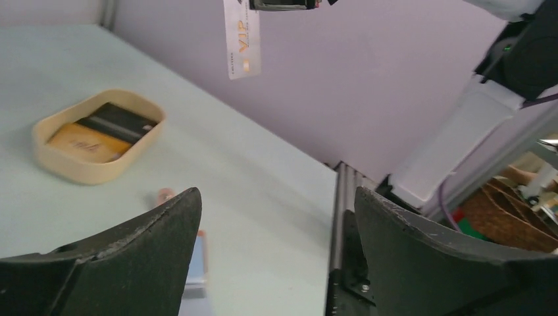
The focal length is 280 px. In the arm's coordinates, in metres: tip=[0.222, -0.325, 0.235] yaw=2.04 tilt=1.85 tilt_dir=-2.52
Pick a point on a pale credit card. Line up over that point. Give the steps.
Pale credit card: at (241, 16)
Spot straight below the gripper: below the image
Offset right in the image ≈ -0.062 m
Offset up in the image ≈ 0.165 m
Image right, in the arm's axes = (cos(yaw), sin(yaw)) = (cos(2.04), sin(2.04)) = (-0.452, 0.892)
Image up, in the arm's axes = (-sin(yaw), cos(yaw)) = (-0.892, -0.452)
Move = offset right × image right + offset up × image up = -0.062 × (-0.452, 0.892) + 0.165 × (-0.892, -0.452) = (-0.119, -0.130) m
Goal = tip + move = (0.222, -0.325) + (-0.119, -0.130) = (0.103, -0.455) m
Distance to move = √((-0.119)² + (-0.130)²) = 0.176 m
Already lined up (within 0.02 m)? 0.176 ≥ 0.02, so no
